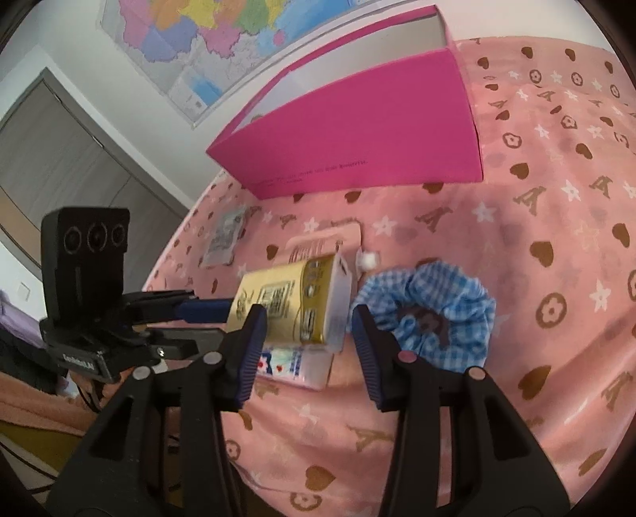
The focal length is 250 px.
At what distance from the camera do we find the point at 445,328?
0.113 meters

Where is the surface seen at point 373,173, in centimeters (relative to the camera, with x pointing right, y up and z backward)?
(5.5, 6.7, -20.1)

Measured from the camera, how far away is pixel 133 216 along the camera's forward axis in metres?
1.133

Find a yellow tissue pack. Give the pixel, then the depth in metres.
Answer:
(289, 302), 0.121 metres

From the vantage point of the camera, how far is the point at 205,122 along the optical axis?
0.647m

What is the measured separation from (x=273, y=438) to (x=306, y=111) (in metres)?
0.235

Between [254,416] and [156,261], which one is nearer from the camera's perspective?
[254,416]

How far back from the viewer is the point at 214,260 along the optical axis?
0.312 metres

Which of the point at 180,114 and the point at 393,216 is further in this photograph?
the point at 180,114

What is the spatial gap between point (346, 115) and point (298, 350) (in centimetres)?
15.9

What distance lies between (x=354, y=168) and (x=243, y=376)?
185mm

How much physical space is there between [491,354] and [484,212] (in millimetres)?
97

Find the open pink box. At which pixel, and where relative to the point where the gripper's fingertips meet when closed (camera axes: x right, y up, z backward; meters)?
[377,131], offset (0.047, 0.123, -0.027)

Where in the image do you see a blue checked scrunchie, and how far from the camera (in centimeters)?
(437, 302), 10.3 centimeters

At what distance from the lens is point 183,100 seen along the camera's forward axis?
580mm

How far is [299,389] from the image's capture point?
13.8 cm

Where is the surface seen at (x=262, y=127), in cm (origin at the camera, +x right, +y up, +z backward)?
(-4.3, 11.2, -19.9)

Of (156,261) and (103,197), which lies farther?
(156,261)

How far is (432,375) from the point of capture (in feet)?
0.213

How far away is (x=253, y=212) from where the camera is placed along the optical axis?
32.6cm
